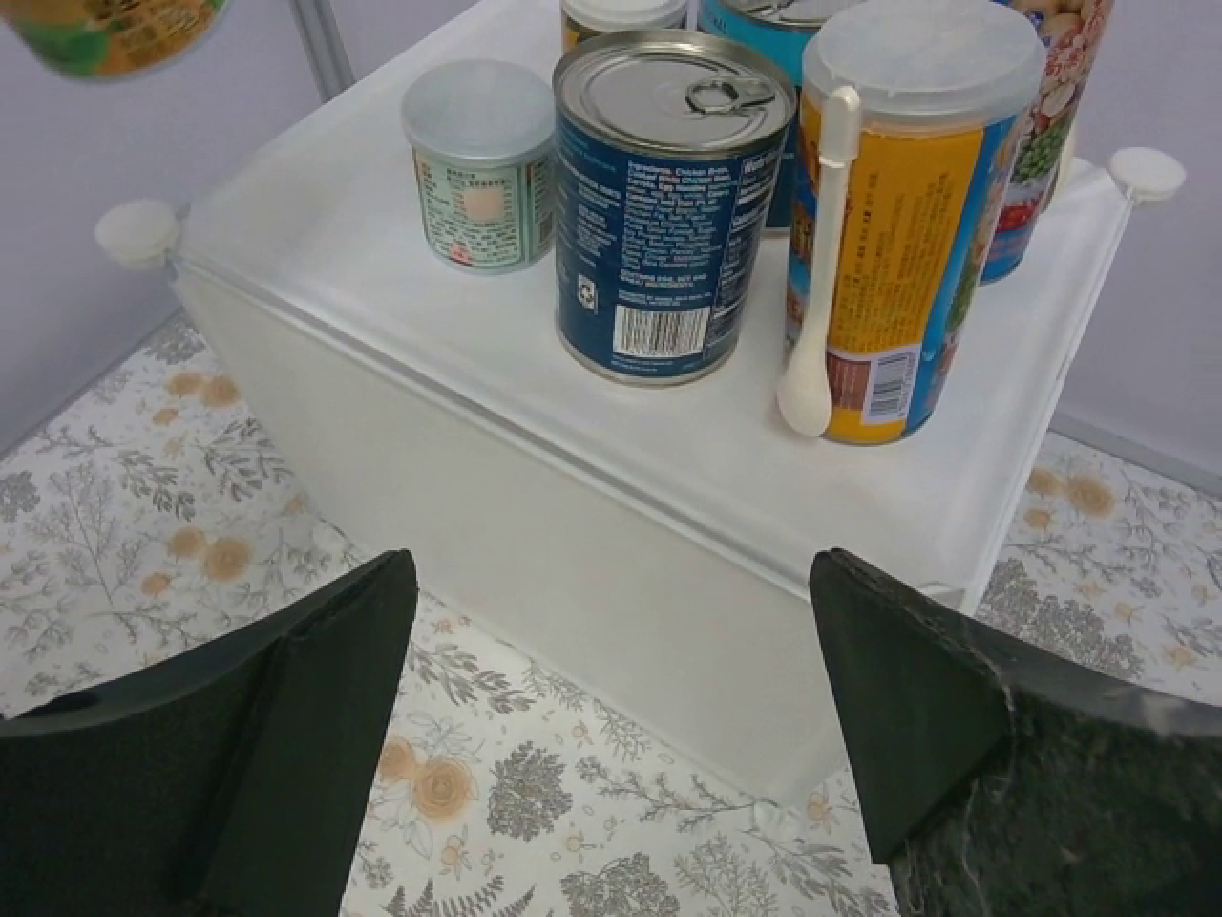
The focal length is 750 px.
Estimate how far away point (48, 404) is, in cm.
69.0
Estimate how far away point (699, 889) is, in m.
0.477
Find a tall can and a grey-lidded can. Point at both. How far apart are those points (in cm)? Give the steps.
Tall can: at (1062, 37), depth ≈ 26.1 cm
Grey-lidded can: at (673, 119), depth ≈ 25.6 cm
Offset in the image plane ≈ 14.2 cm
Depth offset = 26.1 - 25.6 = 0.5 cm
Straight-line distance = √(offset in the image plane² + depth offset²) = √(14.2² + 0.5²) = 14.2 cm
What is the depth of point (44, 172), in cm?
63.8
